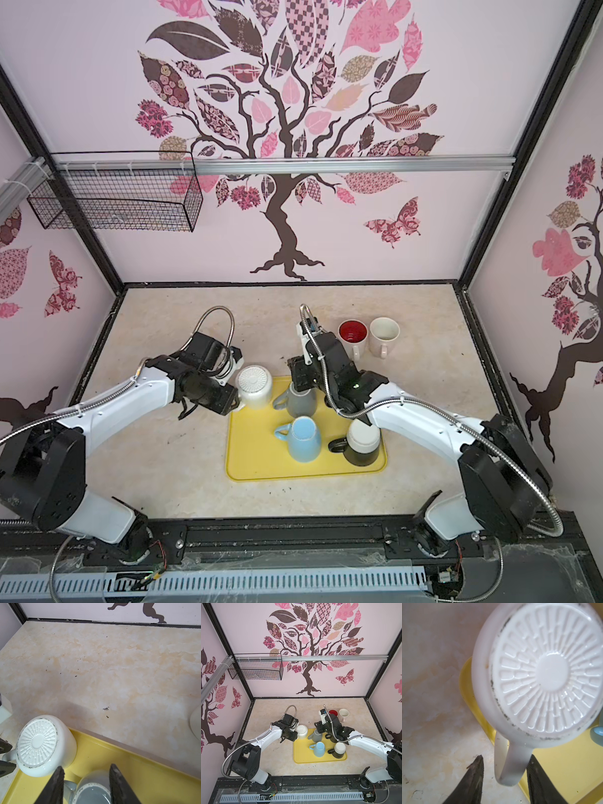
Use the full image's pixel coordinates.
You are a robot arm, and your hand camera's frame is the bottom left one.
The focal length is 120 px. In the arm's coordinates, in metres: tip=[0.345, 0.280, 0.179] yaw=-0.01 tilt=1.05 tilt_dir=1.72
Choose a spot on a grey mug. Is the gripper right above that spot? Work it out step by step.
Grey mug: pixel (91, 798)
Spot straight below the gripper: (100, 777)
Offset right in the picture ≈ -0.011 m
Offset up in the picture ≈ -0.019 m
Picture right, in the arm's axes = (cos(yaw), sin(yaw)) = (cos(-0.01), sin(-0.01)) = (1.000, -0.010)
Picture up, in the arm's axes = (-sin(yaw), cos(yaw)) = (0.010, 1.000)
Move = offset right · picture right + offset up · picture up = -0.011 · (1.000, -0.010) + (-0.019) · (0.010, 1.000) = (-0.011, -0.019) m
New position = tip + move = (0.345, 0.280) + (-0.011, -0.019) = (0.334, 0.261) m
Length of the move = √((-0.011)² + (-0.019)²) = 0.022 m
Lined up (within 0.02 m)? 0.022 ≥ 0.02, so no
